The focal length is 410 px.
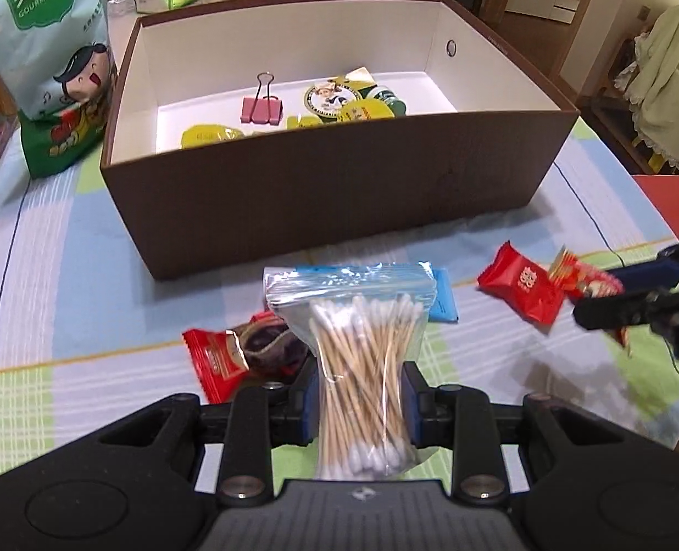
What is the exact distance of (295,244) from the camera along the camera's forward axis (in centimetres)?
30.7

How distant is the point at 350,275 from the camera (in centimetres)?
17.7

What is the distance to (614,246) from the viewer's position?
349 millimetres

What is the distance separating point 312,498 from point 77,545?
3.8 cm

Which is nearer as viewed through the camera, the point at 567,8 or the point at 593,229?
the point at 593,229

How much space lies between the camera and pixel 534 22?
2.597m

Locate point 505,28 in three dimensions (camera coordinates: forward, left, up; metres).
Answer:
(2.401, -1.179, 1.798)

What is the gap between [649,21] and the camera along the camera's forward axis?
1.372m

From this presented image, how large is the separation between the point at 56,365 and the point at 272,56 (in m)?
0.371

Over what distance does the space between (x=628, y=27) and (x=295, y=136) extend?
2275 millimetres

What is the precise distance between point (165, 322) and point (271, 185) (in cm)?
12.7

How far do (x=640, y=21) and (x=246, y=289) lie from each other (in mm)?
2371

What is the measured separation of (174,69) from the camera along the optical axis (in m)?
0.375

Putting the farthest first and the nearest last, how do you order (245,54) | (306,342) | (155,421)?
(245,54)
(306,342)
(155,421)

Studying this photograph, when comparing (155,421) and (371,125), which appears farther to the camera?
(371,125)

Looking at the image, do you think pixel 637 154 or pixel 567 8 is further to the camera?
pixel 567 8

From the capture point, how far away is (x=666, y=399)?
0.260m

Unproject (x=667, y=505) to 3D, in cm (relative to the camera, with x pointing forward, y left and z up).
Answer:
(4.1, -5.1, -3.7)

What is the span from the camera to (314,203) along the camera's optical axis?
0.896 ft

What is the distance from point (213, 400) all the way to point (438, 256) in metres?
0.202

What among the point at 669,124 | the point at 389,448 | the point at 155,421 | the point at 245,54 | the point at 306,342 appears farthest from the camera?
the point at 669,124

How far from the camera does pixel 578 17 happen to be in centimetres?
160.7

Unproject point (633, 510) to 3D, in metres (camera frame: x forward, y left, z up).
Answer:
(0.043, -0.044, -0.036)
